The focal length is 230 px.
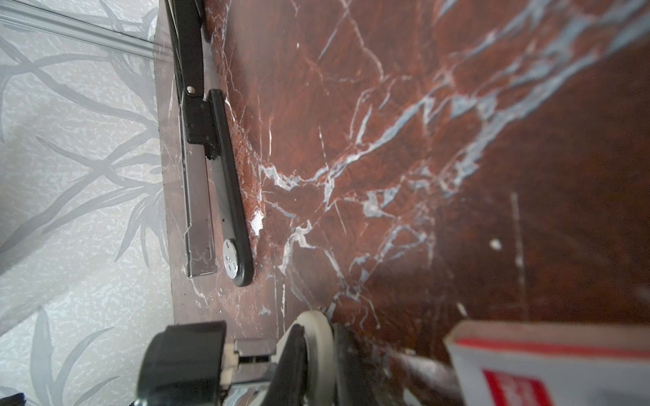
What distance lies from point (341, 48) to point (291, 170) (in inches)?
2.20

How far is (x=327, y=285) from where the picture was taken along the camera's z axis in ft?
0.337

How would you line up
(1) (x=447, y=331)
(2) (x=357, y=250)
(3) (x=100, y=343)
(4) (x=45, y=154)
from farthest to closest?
1. (3) (x=100, y=343)
2. (4) (x=45, y=154)
3. (2) (x=357, y=250)
4. (1) (x=447, y=331)

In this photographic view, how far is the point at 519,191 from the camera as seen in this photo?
1.96 inches

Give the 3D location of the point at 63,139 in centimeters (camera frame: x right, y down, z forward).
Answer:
(-58.6, -14.2, 52.9)

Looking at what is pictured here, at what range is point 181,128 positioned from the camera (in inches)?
7.22

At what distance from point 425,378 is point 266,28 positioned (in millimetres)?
166

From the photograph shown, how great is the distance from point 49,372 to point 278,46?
0.845m

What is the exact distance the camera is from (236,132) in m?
0.174

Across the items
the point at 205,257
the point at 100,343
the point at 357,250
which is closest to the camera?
the point at 357,250

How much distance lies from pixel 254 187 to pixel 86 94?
0.687 m

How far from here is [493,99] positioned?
0.172 ft

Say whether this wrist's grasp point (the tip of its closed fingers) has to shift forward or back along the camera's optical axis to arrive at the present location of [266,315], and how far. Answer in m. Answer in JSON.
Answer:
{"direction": "forward", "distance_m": 0.060}

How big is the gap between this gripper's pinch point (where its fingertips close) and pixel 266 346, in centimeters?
2.5

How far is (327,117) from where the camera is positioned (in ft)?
0.313

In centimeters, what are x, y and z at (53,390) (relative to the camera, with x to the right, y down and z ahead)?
(-61.3, 40.8, 53.2)

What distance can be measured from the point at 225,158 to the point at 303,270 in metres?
0.111

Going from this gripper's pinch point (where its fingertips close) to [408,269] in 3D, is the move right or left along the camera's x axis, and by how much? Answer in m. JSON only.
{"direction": "right", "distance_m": 0.030}

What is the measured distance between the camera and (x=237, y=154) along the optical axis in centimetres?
17.7

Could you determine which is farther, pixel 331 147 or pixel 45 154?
pixel 45 154

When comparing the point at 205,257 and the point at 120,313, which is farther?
the point at 120,313

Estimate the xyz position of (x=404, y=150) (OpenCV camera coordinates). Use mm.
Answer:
(27, -16, 70)

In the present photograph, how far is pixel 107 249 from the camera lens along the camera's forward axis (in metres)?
0.582

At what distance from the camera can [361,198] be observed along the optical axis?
0.085 meters

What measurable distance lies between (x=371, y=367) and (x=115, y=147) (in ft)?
2.484

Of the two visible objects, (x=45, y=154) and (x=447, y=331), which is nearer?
(x=447, y=331)

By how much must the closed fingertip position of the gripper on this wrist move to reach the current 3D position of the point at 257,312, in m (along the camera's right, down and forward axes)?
(-0.042, 0.023, 0.073)
